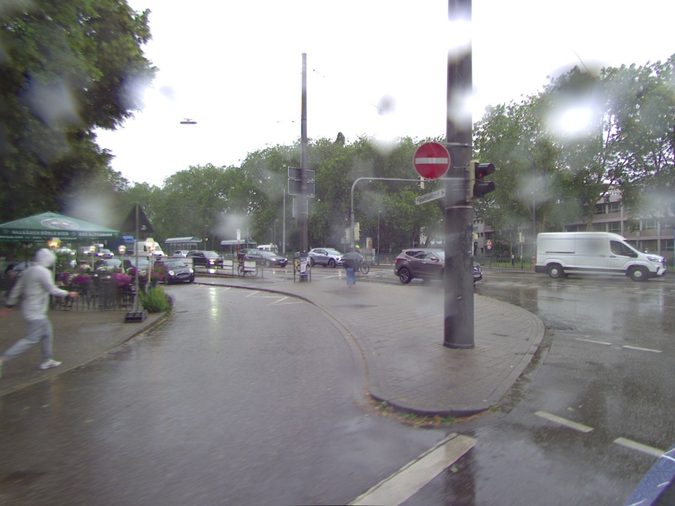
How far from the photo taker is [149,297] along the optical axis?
41.0ft

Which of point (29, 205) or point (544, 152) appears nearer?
point (29, 205)

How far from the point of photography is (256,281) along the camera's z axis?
22823mm

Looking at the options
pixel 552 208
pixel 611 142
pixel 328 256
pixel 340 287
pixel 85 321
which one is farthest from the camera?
pixel 552 208

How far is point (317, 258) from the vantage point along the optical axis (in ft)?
121

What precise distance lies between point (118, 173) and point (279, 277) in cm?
5630

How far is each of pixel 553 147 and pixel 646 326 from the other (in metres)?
39.1

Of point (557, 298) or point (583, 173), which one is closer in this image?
point (557, 298)

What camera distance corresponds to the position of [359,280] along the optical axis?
73.2 feet

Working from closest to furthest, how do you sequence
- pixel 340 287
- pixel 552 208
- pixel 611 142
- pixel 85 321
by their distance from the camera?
pixel 85 321 < pixel 340 287 < pixel 611 142 < pixel 552 208

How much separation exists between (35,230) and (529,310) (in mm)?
16137

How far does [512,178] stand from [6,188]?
4894 centimetres

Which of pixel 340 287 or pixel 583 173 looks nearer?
pixel 340 287

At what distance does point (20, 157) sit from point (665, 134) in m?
47.7

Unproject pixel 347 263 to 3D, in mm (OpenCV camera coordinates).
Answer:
(443, 451, 18680)

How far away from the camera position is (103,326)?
972 cm

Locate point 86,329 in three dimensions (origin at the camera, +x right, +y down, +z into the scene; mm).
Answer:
(-5588, 1640, 9377)

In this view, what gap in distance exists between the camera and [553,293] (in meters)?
22.9

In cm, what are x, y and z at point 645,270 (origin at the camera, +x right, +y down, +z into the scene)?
(1485, 81, 2017)

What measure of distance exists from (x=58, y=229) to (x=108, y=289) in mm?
4539

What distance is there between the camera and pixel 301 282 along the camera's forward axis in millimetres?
21410

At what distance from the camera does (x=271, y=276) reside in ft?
80.8

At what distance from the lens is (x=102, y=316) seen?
446 inches
